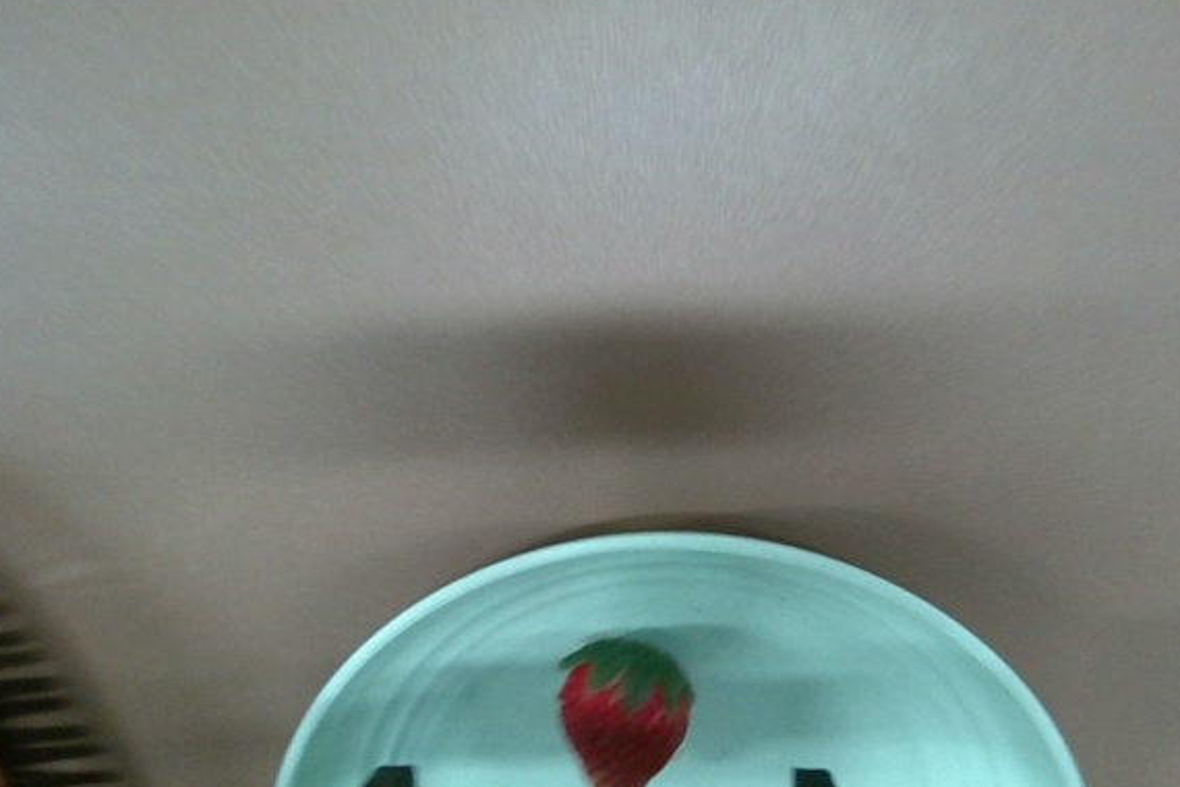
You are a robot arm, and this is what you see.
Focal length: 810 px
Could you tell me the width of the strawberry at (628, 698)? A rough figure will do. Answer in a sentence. A grasp on the strawberry at (628, 698) requires a jaw opening of about 3 centimeters.
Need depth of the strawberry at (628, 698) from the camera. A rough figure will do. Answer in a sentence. The camera is separated from the strawberry at (628, 698) by 18 centimeters.
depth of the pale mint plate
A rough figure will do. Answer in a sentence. Looking through the camera, the pale mint plate is about 19 centimeters away.
